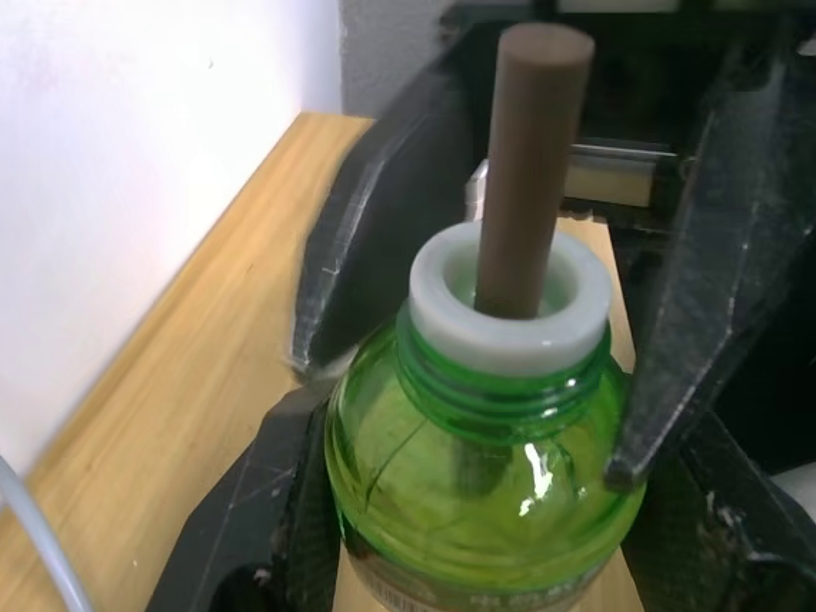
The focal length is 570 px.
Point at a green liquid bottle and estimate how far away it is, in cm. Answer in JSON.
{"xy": [473, 421], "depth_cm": 6.0}
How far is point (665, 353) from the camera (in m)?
0.061
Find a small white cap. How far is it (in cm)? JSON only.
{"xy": [546, 343], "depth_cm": 5.4}
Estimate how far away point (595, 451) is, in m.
0.064
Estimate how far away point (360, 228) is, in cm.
7.7
